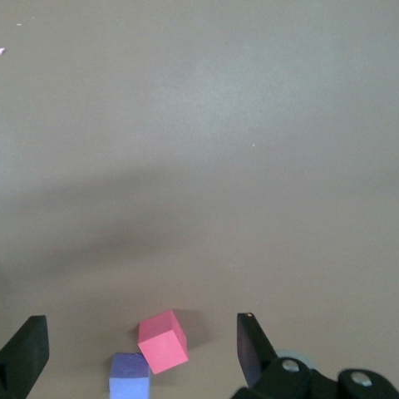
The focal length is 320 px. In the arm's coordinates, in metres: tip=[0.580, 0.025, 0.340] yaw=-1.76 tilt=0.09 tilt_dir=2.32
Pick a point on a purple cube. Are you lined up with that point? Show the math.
Purple cube: at (130, 375)
Where the gripper would land: (166, 199)
Error right in the image ~ -0.058 m
Error up in the image ~ -0.277 m
Image right, in the arm's axes = (cos(yaw), sin(yaw)) = (cos(-1.76), sin(-1.76)) = (-0.188, -0.982)
Image up, in the arm's axes = (-sin(yaw), cos(yaw)) = (0.982, -0.188)
Move = error right * image right + error up * image up = -0.058 * (-0.188, -0.982) + (-0.277) * (0.982, -0.188) = (-0.261, 0.109) m
Goal = tip + move = (0.580, 0.025) + (-0.261, 0.109) = (0.319, 0.134) m
Length of the move = sqrt((-0.261)**2 + 0.109**2) = 0.283 m
Lined up (within 0.02 m)? 0.283 >= 0.02, so no
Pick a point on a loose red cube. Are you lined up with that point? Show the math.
Loose red cube: at (163, 340)
Where the gripper would land: (166, 199)
Error right in the image ~ -0.006 m
Error up in the image ~ -0.208 m
Image right, in the arm's axes = (cos(yaw), sin(yaw)) = (cos(-1.76), sin(-1.76)) = (-0.188, -0.982)
Image up, in the arm's axes = (-sin(yaw), cos(yaw)) = (0.982, -0.188)
Move = error right * image right + error up * image up = -0.006 * (-0.188, -0.982) + (-0.208) * (0.982, -0.188) = (-0.203, 0.045) m
Goal = tip + move = (0.580, 0.025) + (-0.203, 0.045) = (0.377, 0.070) m
Length of the move = sqrt((-0.203)**2 + 0.045**2) = 0.208 m
Lined up (within 0.02 m)? 0.208 >= 0.02, so no
